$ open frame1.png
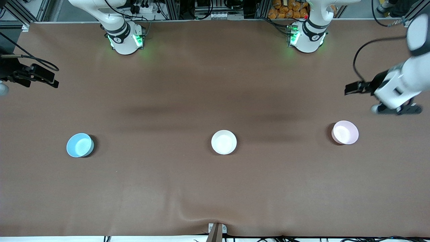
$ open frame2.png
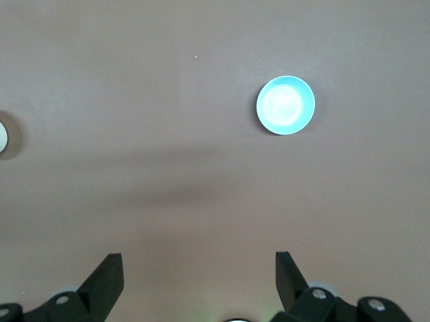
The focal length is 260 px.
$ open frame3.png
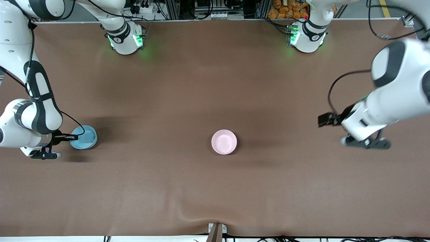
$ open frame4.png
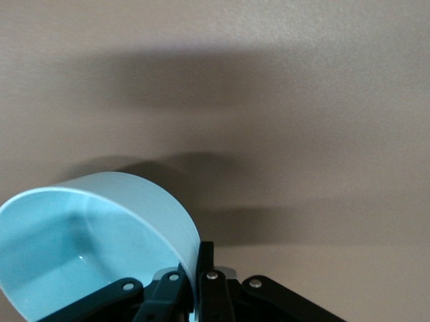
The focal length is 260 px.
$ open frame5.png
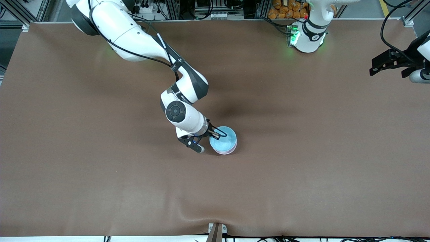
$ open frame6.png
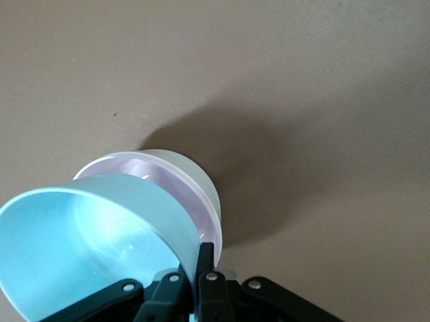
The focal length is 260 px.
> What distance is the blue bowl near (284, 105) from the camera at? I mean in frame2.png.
It's roughly 22.4 in from the lens.
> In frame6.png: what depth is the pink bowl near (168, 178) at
6.7 in or so.
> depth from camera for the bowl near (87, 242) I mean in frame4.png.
6.4 in from the camera.
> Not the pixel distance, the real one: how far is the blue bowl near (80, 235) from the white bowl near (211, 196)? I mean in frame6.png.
About 3.4 in apart.
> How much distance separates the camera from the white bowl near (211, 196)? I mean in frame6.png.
Depth: 7.0 in.
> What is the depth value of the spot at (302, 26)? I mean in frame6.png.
Roughly 6.3 in from the viewpoint.
